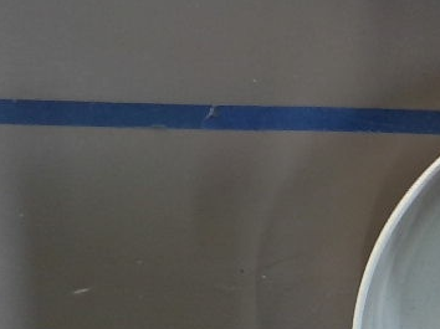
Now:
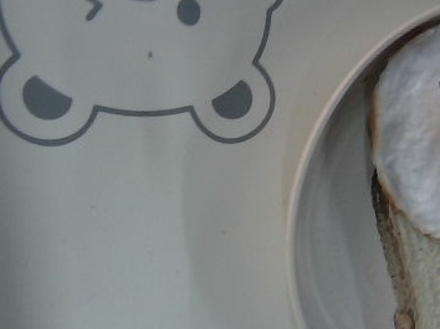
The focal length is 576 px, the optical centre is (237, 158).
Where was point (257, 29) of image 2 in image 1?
out of view
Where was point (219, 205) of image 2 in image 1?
out of view
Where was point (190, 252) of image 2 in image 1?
out of view
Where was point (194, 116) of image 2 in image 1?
out of view
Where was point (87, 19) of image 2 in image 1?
out of view
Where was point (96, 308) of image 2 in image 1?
out of view
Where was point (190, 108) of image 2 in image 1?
out of view
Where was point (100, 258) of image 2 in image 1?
out of view
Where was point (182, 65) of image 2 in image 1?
out of view
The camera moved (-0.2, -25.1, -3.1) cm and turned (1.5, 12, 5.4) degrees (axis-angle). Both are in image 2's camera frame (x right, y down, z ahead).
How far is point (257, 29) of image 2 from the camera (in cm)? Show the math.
Same point in image 1: out of view, so can't triangulate
Depth by eye ≈ 22.8 cm
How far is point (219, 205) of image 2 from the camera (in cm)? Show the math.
Same point in image 1: out of view, so can't triangulate
Depth by eye ≈ 23.4 cm
